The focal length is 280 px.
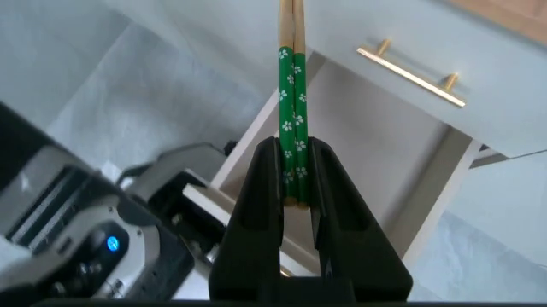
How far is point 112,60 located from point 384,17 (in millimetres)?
1188

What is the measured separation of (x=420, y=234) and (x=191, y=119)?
0.89 metres

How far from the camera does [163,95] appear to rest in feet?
3.71

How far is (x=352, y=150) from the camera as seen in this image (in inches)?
25.55

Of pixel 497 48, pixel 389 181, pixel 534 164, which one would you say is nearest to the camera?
pixel 497 48

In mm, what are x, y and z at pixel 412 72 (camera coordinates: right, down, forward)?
(197, -113, 389)

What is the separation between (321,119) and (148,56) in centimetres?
86.7

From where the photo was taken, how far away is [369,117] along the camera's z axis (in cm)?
66.2

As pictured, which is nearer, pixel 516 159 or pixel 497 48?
pixel 497 48

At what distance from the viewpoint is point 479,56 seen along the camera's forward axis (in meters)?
0.32

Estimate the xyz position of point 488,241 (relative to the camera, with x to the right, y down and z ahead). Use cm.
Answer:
(71.4, 29.2, 91.2)

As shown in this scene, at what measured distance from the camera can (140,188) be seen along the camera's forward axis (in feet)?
2.71

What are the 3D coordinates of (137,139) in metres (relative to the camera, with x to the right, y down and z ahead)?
(-0.543, -0.056, 1.127)

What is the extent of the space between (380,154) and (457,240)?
54.6cm

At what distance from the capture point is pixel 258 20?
510 mm

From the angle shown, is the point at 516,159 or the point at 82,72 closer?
the point at 516,159

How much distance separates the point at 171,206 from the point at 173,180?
0.08 m

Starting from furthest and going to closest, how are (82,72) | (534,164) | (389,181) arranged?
1. (82,72)
2. (389,181)
3. (534,164)

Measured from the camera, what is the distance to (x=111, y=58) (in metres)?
1.18

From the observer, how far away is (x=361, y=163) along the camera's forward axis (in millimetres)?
641

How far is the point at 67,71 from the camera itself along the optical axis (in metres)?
1.05

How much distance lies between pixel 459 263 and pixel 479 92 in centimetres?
78.5
